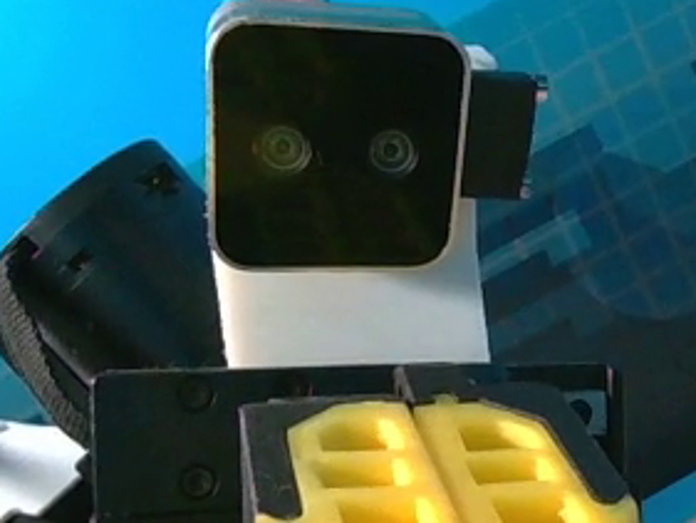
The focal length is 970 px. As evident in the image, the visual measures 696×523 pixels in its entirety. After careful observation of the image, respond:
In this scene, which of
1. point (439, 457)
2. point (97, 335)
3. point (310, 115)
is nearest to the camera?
point (439, 457)

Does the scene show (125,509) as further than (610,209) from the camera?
No

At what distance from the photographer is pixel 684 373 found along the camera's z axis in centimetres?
76.3

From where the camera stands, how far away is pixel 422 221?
0.572ft

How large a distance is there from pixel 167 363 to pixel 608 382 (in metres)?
0.105

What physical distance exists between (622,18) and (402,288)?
0.596m

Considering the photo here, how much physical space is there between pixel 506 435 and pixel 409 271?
1.80 inches

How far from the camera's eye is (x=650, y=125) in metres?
0.729

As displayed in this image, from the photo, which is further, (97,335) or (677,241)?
(677,241)

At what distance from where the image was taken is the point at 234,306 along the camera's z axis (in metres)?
0.181

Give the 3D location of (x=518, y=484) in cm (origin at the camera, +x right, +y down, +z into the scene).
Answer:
(2.3, 3.0, 12.7)

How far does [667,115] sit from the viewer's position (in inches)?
28.64

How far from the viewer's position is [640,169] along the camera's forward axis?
734mm

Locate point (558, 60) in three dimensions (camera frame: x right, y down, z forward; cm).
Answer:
(15.7, -14.9, 71.9)

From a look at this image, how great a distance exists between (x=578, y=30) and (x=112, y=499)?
0.625m

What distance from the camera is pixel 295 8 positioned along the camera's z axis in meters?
0.164

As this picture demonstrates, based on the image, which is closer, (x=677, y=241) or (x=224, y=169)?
(x=224, y=169)

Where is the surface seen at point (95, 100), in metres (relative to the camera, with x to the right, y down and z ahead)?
(-0.171, -0.110, 0.712)

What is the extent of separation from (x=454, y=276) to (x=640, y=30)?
0.595 m

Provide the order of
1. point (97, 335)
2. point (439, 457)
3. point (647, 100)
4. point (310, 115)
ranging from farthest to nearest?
point (647, 100) > point (97, 335) > point (310, 115) > point (439, 457)

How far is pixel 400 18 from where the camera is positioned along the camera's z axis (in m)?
0.165

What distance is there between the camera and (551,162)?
2.398 feet

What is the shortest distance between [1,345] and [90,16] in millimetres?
475
